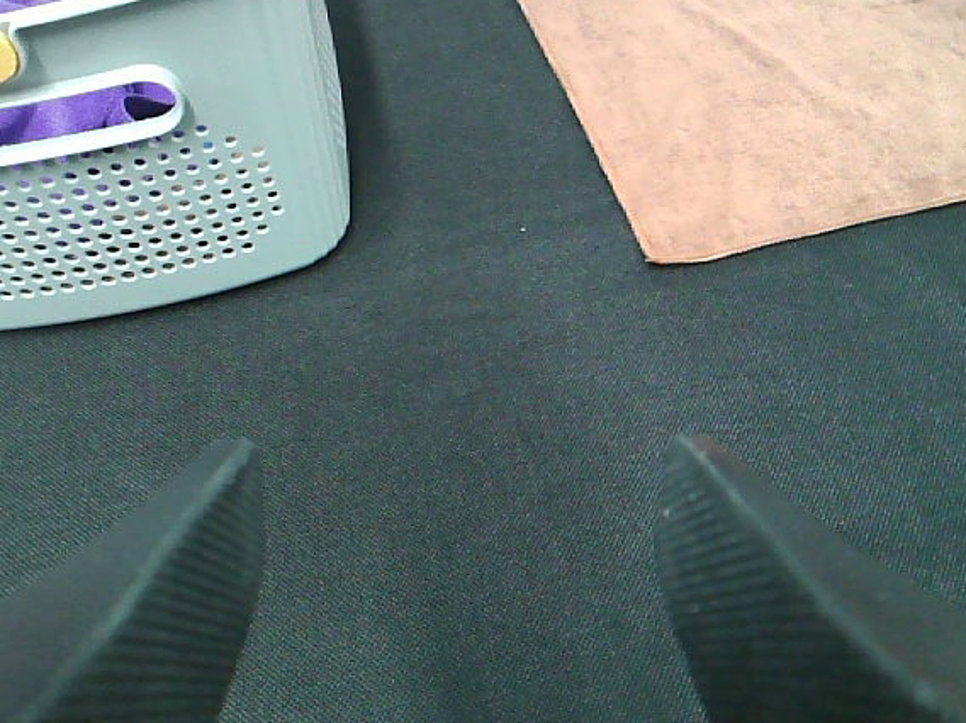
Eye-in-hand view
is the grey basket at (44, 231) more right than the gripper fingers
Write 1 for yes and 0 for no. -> 0
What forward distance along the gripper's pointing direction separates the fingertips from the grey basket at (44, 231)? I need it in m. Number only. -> 0.280
